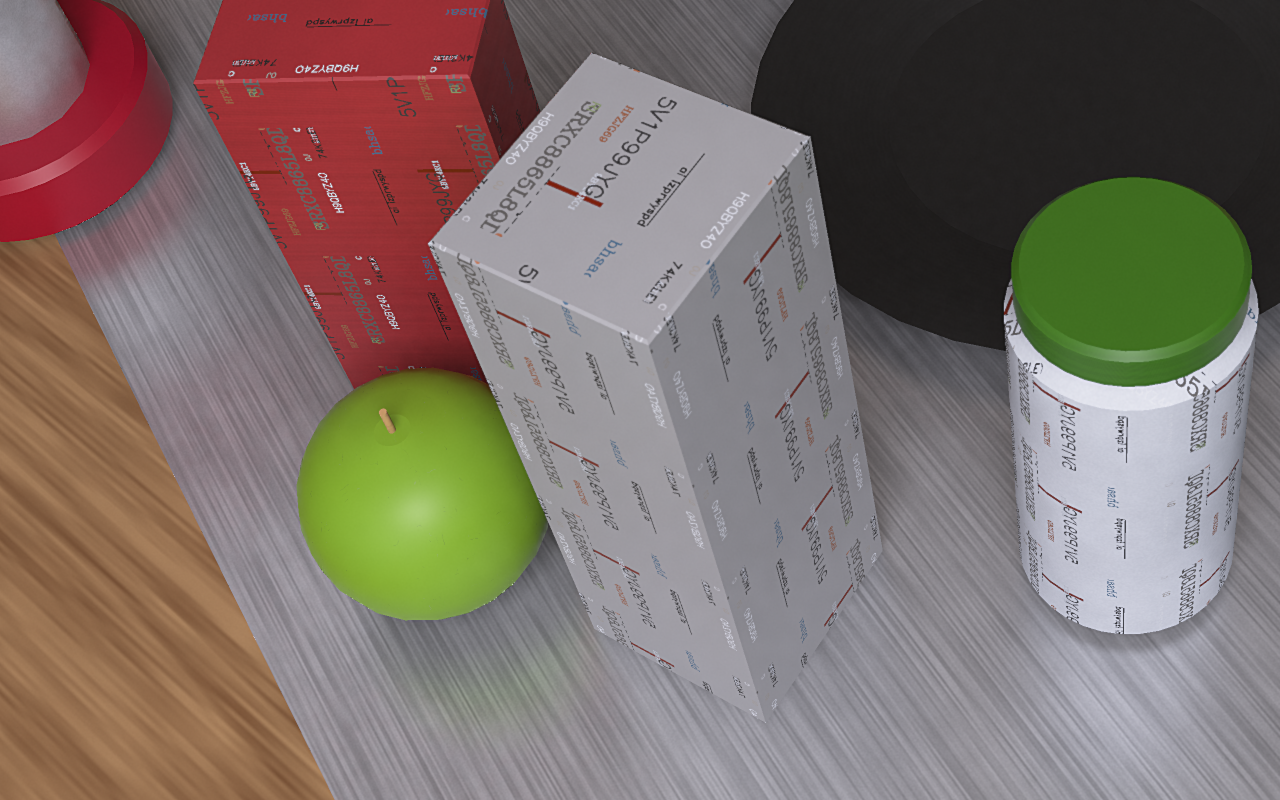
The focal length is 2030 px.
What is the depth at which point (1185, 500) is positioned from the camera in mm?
563

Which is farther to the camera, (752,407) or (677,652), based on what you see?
(677,652)

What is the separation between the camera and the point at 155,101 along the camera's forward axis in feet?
2.682

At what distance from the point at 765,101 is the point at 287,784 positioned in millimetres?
305

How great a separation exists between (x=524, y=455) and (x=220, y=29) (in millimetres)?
157

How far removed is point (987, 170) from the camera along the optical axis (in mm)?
738

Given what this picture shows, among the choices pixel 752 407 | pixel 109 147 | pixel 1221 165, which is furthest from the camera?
pixel 109 147

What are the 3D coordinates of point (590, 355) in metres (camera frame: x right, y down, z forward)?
(-0.012, -0.011, 0.495)

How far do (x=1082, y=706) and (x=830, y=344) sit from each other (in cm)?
14.9

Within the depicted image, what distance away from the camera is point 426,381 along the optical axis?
0.646m

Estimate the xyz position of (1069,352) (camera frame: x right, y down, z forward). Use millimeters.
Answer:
(109, -12, 517)

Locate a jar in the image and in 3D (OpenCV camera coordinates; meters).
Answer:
(1129,399), at (0.126, 0.000, 0.523)

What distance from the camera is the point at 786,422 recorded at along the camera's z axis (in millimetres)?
555

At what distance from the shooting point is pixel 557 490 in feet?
1.913

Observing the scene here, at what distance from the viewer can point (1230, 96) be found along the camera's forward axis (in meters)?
0.737

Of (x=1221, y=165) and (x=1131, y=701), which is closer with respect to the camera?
(x=1131, y=701)

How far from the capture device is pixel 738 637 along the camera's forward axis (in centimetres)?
58.8

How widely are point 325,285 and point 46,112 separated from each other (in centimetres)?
19.5
